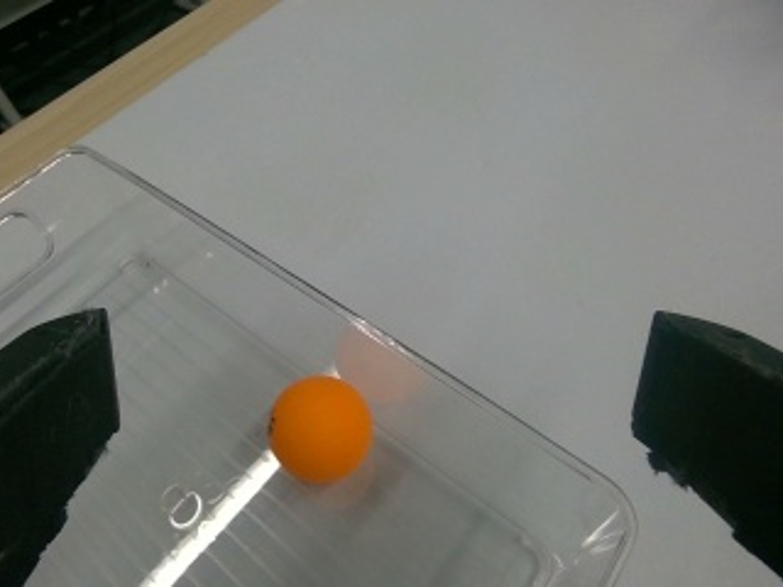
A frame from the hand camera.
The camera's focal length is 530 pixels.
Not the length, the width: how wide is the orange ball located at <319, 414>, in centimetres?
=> 3.7 centimetres
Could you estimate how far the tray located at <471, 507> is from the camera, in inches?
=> 8.1 inches
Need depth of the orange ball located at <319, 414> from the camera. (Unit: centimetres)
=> 19.4 centimetres
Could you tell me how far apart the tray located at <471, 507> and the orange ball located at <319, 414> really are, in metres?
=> 0.072 metres
